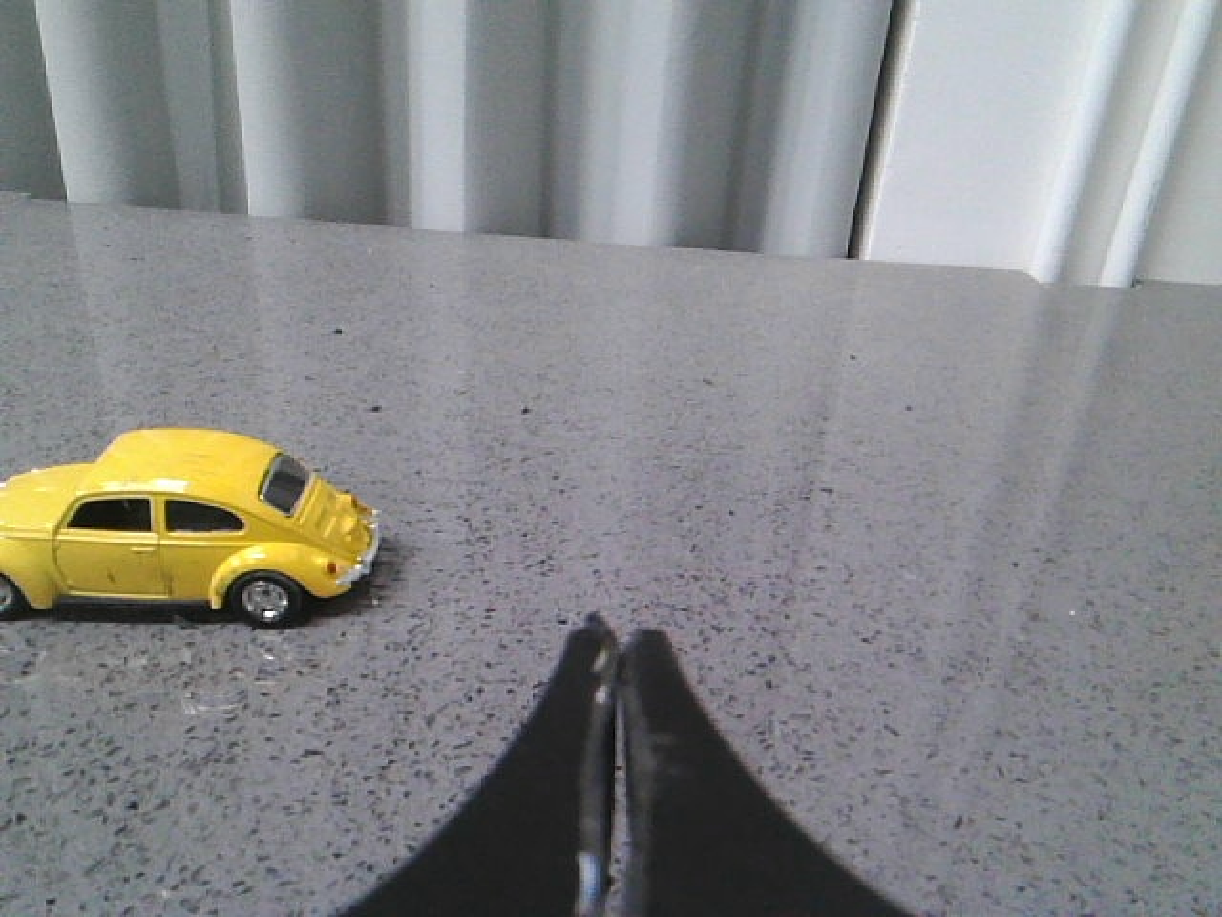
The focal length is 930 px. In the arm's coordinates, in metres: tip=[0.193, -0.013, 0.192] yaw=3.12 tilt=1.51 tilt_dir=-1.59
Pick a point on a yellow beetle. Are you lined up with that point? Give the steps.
Yellow beetle: pixel (210, 516)
Going straight down, the gripper lands: below the picture
Error right in the picture ≈ -0.104 m
Error up in the picture ≈ 0.123 m
Picture right, in the arm's axes = (cos(yaw), sin(yaw)) = (cos(3.12), sin(3.12)) = (-1.000, 0.022)
Picture up, in the arm's axes = (-sin(yaw), cos(yaw)) = (-0.022, -1.000)
Move = error right × picture right + error up × picture up = -0.104 × (-1.000, 0.022) + 0.123 × (-0.022, -1.000) = (0.101, -0.125) m
Target = tip + move = (0.193, -0.013) + (0.101, -0.125) = (0.294, -0.138) m
Length of the move = √(0.101² + (-0.125)²) = 0.161 m
Lined up (within 0.02 m)? 0.161 ≥ 0.02, so no
